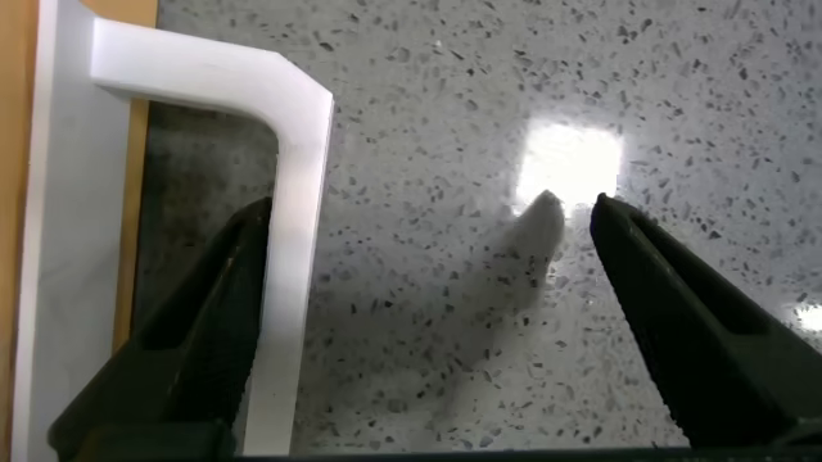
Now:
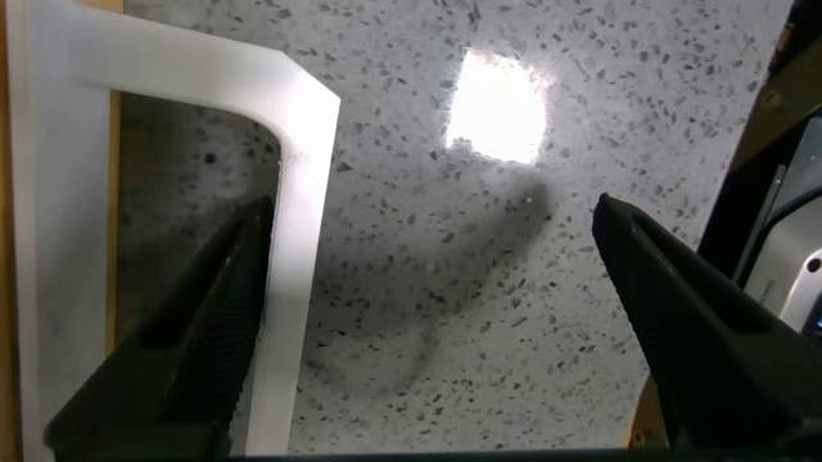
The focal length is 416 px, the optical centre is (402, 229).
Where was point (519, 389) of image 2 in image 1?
out of view
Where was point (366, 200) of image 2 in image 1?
[730, 263]
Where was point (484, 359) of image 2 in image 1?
out of view
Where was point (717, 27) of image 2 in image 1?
out of view
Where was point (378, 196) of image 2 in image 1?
[740, 260]
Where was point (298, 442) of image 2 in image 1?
out of view
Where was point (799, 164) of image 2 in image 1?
out of view
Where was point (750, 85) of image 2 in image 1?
out of view
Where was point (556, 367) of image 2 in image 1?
out of view
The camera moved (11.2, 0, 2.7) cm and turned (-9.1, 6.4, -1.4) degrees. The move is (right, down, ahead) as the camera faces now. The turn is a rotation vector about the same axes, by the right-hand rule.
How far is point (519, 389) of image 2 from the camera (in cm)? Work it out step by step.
In image 1: out of view, so can't triangulate
Depth ≈ 16.5 cm
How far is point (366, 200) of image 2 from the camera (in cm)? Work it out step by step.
In image 1: (730, 263)
Lens distortion: small
Without the rotation = (730, 263) rotated by (9.1, -6.4, 1.4) degrees = (660, 204)
Parallax in x = 660 - 366 = 294 px
Pixels from centre = 660 - 402 = 258 px
Depth = (focal length × move right - pixels from centre × move ahead) / parallax = (416 × 11.2 - 258 × 2.7) / 294 = (4659.2 - 696.6) / 294 = 3962.6 / 294 = 13.5 cm
